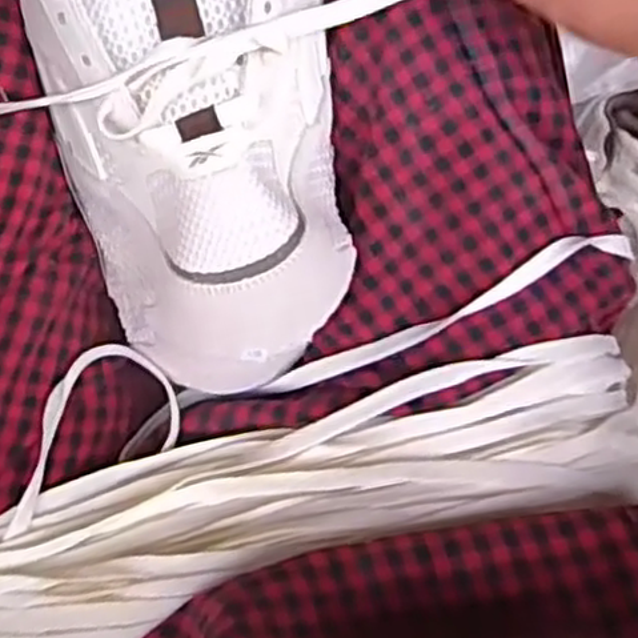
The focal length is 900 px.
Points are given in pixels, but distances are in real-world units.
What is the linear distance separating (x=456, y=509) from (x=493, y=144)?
0.458ft

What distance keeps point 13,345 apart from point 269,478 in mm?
112

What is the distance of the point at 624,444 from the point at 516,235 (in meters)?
0.093

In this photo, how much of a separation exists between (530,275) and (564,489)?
3.25 inches

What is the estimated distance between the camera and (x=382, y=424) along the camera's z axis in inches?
14.19

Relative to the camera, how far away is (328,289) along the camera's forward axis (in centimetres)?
34.1

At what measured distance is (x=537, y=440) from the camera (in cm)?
35.9

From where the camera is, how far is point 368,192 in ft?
1.175

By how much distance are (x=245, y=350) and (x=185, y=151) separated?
0.252 feet

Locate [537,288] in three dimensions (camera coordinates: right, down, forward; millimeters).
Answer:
(84, -13, 370)

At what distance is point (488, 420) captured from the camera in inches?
14.40

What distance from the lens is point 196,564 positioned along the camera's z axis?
319 millimetres

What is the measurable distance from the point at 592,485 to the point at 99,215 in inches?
8.55

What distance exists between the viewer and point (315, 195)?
35.2 centimetres

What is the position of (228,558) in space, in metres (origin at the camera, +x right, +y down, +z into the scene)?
(-0.034, 0.085, 0.321)

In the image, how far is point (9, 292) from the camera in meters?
0.338

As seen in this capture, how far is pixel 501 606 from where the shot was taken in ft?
1.022

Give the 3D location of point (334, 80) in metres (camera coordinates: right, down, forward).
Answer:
(0.005, -0.097, 0.365)

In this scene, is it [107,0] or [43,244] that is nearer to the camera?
[107,0]
